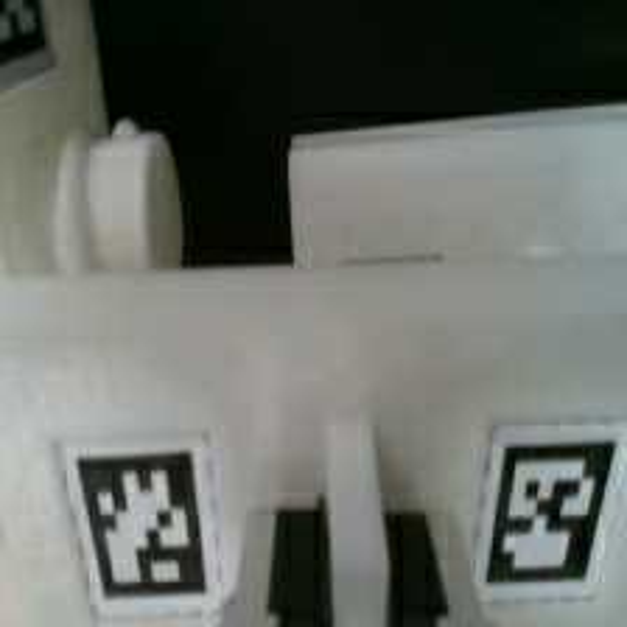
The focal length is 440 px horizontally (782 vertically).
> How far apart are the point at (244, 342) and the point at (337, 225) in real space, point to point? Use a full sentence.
The actual distance between the point at (244, 342) and the point at (337, 225) is close to 4.9 cm.
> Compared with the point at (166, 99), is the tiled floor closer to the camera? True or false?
I can't find the tiled floor in this picture.
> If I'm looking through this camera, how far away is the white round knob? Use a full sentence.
From the lens, the white round knob is about 8.9 cm away.
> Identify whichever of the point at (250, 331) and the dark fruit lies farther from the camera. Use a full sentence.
I don't see a dark fruit.
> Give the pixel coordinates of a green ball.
I don't see a green ball.
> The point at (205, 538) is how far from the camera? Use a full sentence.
The point at (205, 538) sits 7.9 cm from the camera.
